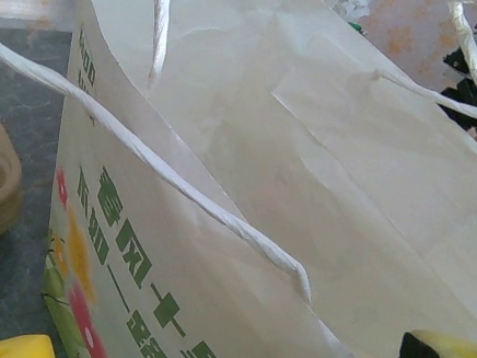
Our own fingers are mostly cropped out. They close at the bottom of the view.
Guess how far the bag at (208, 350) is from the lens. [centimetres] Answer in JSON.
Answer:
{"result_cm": 13}
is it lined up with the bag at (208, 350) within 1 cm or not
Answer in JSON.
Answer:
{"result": false}
